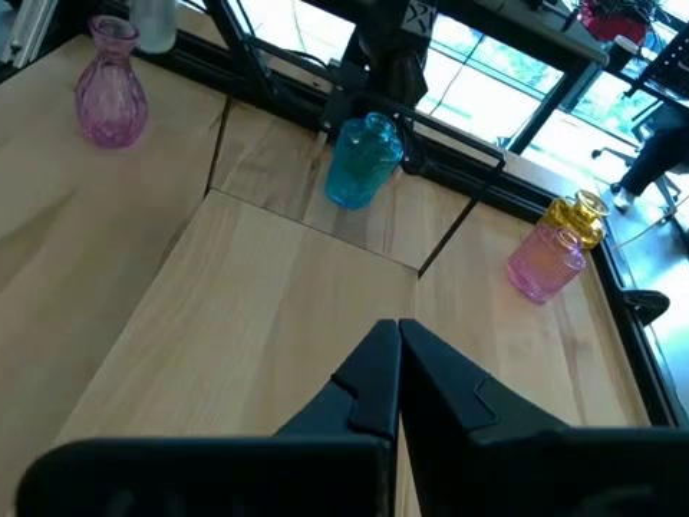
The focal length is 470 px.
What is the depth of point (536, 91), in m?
3.269
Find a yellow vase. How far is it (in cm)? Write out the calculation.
Location: (579, 214)
Endpoints: (554, 200), (603, 230)
Size in pixels = sqrt((603 - 554)^2 + (230 - 200)^2) = 57 px
Real size ≈ 6.7 cm
Distance from the camera = focal length * real size / size in pixels = 470 * 6.7 / 57 = 55.2 cm
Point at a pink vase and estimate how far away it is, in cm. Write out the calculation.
Location: (546, 260)
Endpoints: (517, 289), (573, 233)
Size in pixels = sqrt((573 - 517)^2 + (289 - 233)^2) = 79 px
Real size ≈ 8.7 cm
Distance from the camera = focal length * real size / size in pixels = 470 * 8.7 / 79 = 51.8 cm
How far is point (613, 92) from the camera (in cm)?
335.9
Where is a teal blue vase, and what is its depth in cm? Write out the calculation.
Location: (368, 148)
Endpoints: (340, 205), (384, 117)
Size in pixels = sqrt((384 - 340)^2 + (205 - 117)^2) = 98 px
Real size ≈ 10.5 cm
Distance from the camera = focal length * real size / size in pixels = 470 * 10.5 / 98 = 50.4 cm
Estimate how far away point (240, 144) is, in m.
0.527
